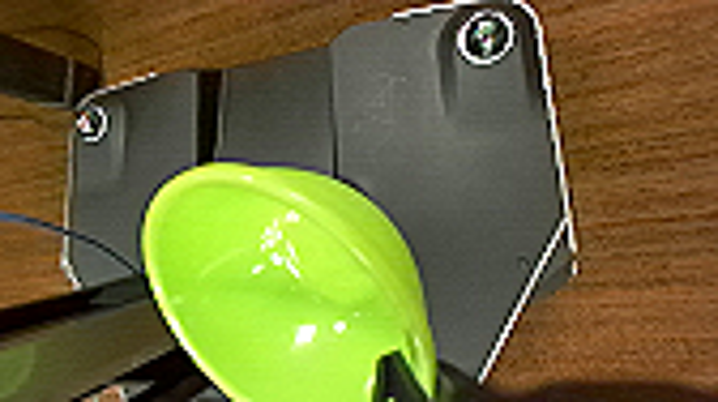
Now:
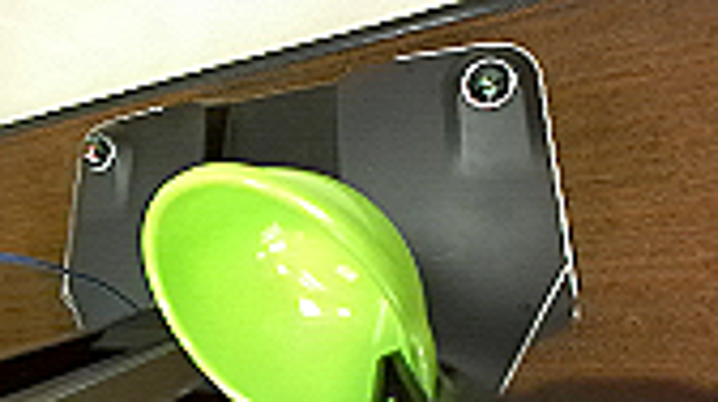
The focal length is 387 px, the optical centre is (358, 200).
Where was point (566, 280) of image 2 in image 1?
[562, 236]
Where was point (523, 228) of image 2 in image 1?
[520, 186]
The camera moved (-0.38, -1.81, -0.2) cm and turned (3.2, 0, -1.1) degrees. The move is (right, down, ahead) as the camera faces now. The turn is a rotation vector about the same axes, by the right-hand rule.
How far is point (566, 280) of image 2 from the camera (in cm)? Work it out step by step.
Match in image 1: (562, 236)
Lens distortion: small
Corrected for the turn = (562, 236) rotated by (-3.2, 0, 1.1) degrees = (563, 262)
Parallax in y = 262 − 280 = -18 px
Pixels from centre = 262 − 200 = 62 px
Depth = (focal length × move down − pixels from centre × move ahead) / parallax = (387 × (-1.81) − 62 × (-0.2)) / (-18) = (-700.47 − (-12.4)) / (-18) = -688.07 / (-18) = 38.2 cm
